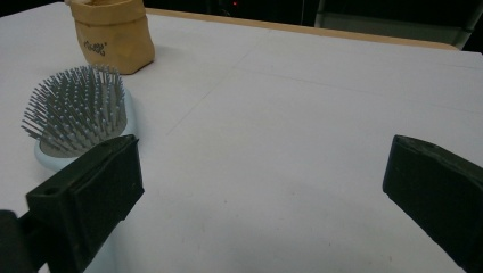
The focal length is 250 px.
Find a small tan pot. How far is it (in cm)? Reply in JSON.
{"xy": [111, 19], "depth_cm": 25.4}
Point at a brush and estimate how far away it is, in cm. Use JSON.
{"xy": [78, 114], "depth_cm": 17.6}
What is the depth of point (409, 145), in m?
0.077
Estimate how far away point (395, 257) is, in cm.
13.1
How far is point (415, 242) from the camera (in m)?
0.137
